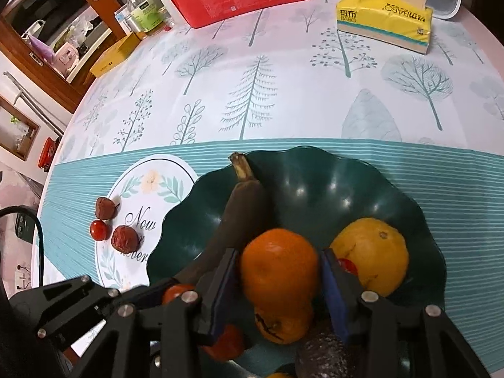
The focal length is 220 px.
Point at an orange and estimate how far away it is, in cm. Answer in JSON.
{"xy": [278, 261], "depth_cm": 10.0}
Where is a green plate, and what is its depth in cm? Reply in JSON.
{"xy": [318, 191], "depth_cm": 16.5}
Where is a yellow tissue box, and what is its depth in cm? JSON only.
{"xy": [381, 20], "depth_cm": 19.6}
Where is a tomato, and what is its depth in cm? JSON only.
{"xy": [227, 347], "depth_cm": 12.6}
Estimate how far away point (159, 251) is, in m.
0.170
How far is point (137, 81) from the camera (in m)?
0.343
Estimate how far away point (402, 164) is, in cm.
17.2
